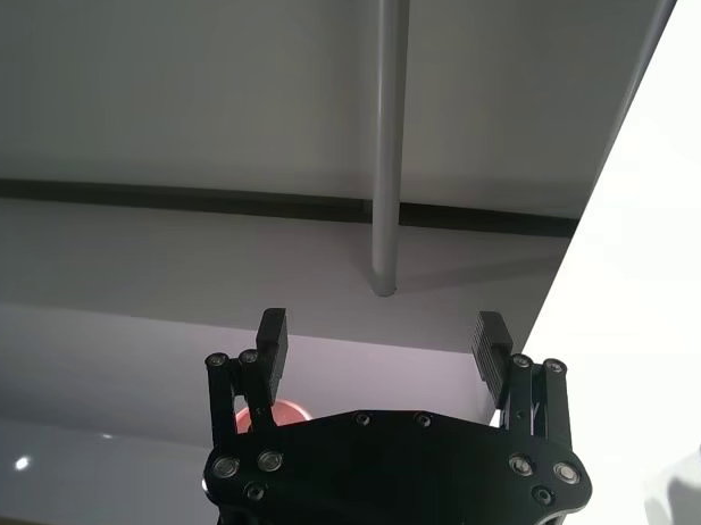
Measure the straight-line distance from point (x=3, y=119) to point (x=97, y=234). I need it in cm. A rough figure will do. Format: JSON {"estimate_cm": 34}
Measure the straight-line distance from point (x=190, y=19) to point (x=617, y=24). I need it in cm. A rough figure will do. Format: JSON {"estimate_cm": 75}
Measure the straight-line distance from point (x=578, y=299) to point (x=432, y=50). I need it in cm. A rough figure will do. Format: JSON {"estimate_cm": 56}
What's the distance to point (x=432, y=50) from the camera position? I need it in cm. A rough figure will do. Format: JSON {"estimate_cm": 80}
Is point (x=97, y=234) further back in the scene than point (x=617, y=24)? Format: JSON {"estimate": true}
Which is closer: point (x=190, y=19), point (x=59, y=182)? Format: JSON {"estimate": "point (x=190, y=19)"}
